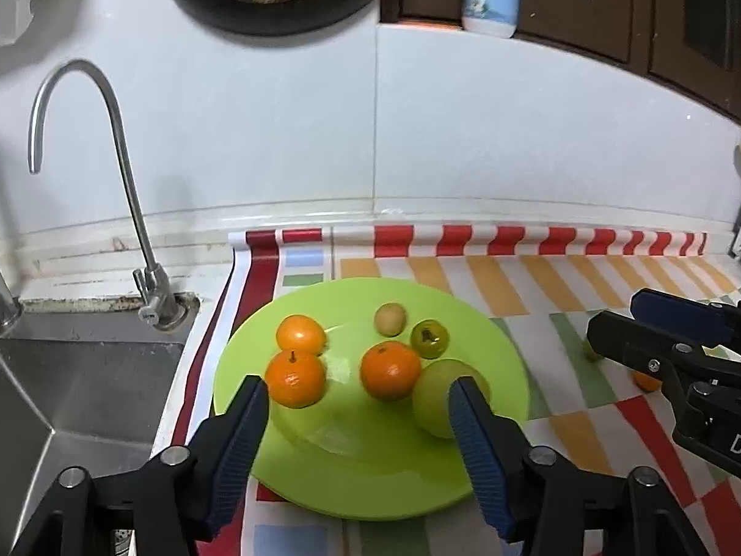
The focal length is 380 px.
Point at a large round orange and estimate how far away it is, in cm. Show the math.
Position in the image: (388, 367)
Edge pixels: (375, 397), (403, 343)
Size in the image = sqrt((403 - 375)**2 + (397 - 343)**2) = 61 px
Actual size ~ 4.0 cm
Depth = focal length * actual size / size in the image = 380 * 4.0 / 61 = 24.9 cm
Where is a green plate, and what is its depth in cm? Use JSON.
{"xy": [350, 455], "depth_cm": 21.3}
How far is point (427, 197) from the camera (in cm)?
40.1
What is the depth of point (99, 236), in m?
0.38
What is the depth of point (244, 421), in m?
0.09
